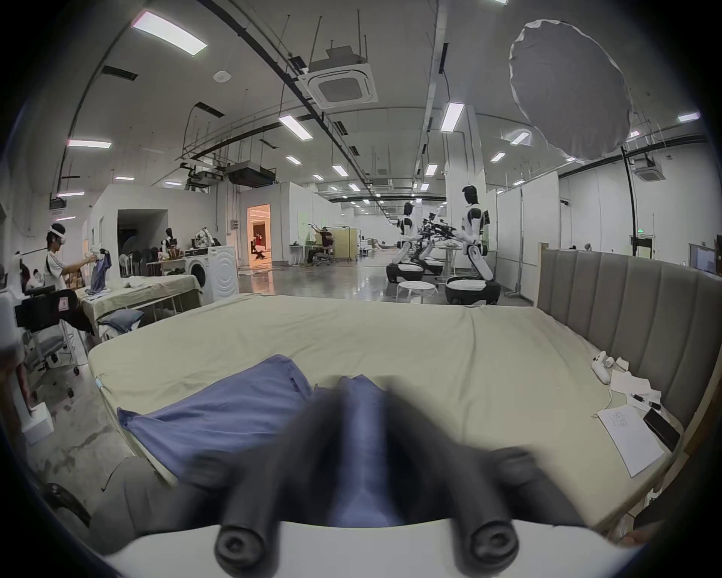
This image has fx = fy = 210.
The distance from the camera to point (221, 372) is 47 cm.
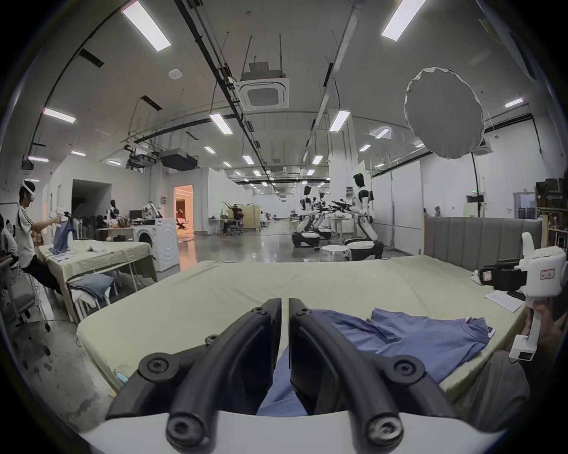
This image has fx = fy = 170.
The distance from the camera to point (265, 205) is 837 cm.
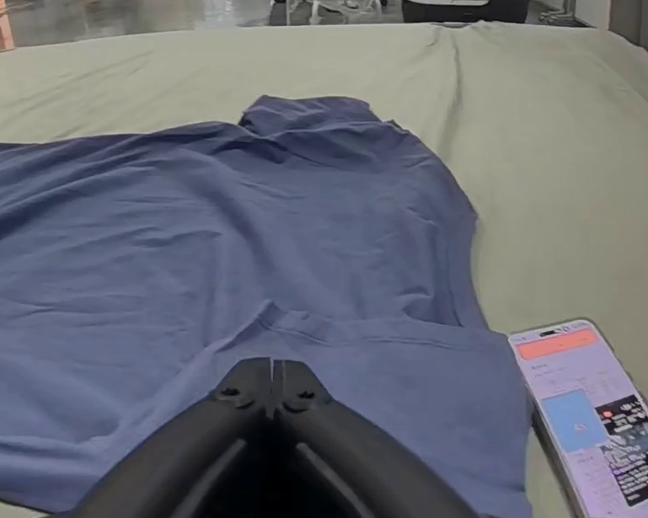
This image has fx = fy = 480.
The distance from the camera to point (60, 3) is 511 cm.
